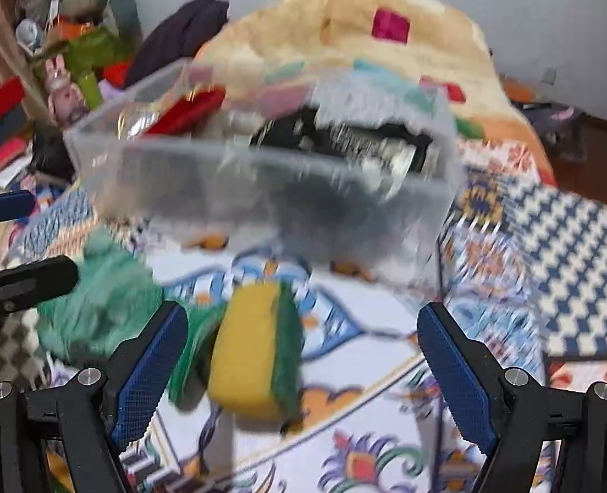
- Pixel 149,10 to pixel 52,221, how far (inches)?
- 70.2 in
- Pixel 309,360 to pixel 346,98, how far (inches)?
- 12.0 in
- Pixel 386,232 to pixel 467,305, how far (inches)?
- 2.7 in
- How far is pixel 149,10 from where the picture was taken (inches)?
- 54.0 in
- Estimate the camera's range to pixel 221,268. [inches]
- 8.2 in
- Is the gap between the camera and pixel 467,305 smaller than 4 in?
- No
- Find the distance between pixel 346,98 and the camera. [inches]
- 14.3 in
